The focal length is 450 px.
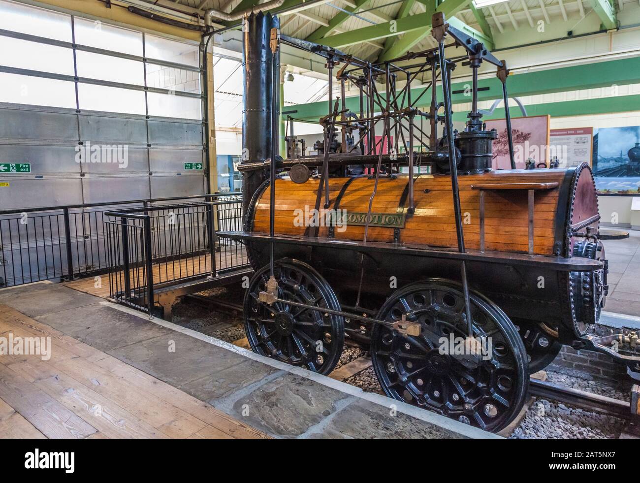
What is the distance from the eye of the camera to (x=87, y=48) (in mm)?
7945

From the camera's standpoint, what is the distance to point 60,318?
492cm

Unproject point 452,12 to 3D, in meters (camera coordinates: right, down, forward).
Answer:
(2.85, -4.92, 9.75)

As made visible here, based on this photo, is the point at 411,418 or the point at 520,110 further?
the point at 520,110

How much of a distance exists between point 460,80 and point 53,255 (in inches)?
588

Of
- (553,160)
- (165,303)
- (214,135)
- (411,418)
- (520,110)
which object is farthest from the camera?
(520,110)

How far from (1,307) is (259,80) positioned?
13.0 ft

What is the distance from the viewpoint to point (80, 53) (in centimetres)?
789

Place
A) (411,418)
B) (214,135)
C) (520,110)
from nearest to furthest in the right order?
(411,418)
(214,135)
(520,110)

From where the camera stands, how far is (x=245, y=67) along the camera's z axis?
4.91 metres

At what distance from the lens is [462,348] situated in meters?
3.18

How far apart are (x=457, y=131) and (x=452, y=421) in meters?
2.78

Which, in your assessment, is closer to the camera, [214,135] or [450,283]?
[450,283]

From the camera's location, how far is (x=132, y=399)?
3.11 m

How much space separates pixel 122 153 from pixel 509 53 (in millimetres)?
12577

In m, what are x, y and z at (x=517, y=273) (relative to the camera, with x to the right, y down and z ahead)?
(1.38, 0.22, 3.17)

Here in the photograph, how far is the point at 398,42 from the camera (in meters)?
14.5

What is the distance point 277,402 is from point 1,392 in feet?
6.56

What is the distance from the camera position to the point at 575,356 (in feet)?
15.1

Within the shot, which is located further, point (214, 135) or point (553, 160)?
point (214, 135)

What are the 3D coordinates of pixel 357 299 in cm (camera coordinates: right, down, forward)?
(34, 53, 419)

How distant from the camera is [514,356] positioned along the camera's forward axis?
3.04 meters
